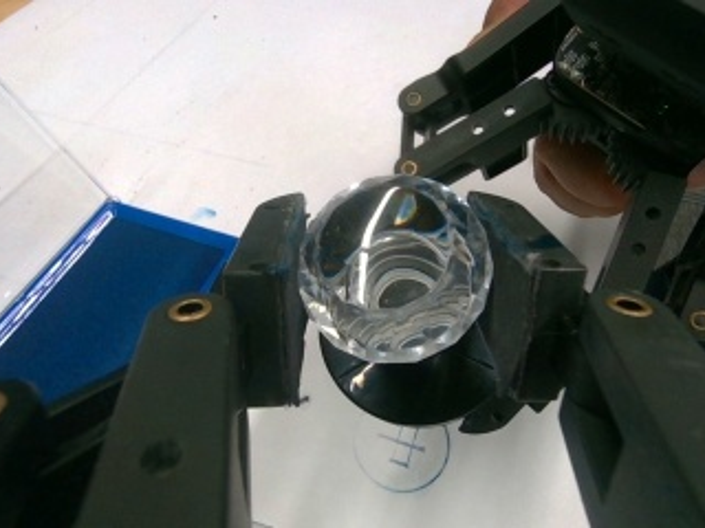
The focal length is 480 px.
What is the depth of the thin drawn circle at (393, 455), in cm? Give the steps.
Real size ≈ 3.7 cm
Edge pixels: (355, 451), (445, 461)
Apparent size = √((445 - 355)² + (461 - 451)²) = 91 px
Depth = focal length × real size / apparent size = 480 × 3.7 / 91 = 19.5 cm
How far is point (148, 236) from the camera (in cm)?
24.2
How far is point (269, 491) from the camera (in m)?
0.18
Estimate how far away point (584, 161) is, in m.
0.16
